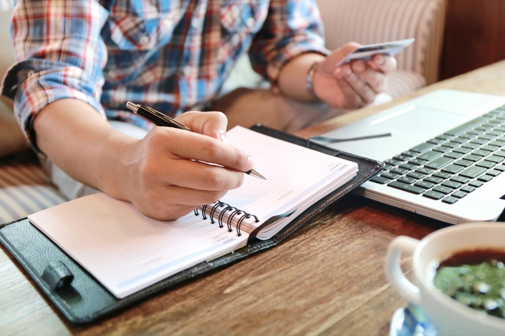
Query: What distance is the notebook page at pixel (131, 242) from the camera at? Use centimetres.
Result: 53cm
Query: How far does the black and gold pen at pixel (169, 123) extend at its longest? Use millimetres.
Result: 128mm
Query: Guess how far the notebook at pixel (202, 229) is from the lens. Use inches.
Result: 22in
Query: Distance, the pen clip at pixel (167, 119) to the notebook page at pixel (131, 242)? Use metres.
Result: 0.11m
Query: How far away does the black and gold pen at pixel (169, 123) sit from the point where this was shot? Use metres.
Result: 0.57m
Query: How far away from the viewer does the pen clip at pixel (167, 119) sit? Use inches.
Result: 22in
